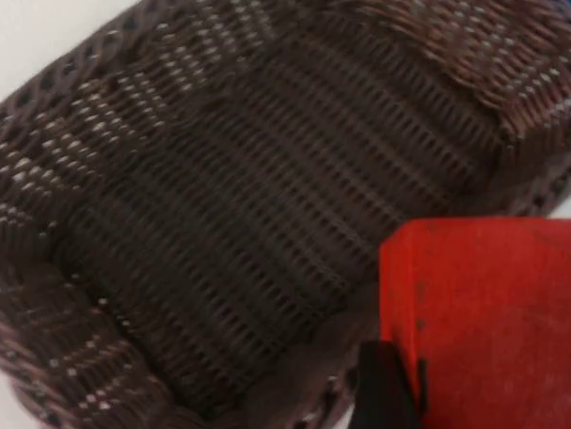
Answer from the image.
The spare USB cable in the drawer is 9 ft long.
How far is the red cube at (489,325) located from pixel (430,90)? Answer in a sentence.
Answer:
It's about 24.6cm.
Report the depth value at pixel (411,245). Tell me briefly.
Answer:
About 9.7cm from the camera.
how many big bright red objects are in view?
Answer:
There is one.
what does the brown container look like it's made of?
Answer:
It looks like wicker or a wicker-style plastic.
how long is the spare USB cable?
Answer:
The spare USB cable is 9 ft long.
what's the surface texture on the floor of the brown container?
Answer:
woven, ribbed rows
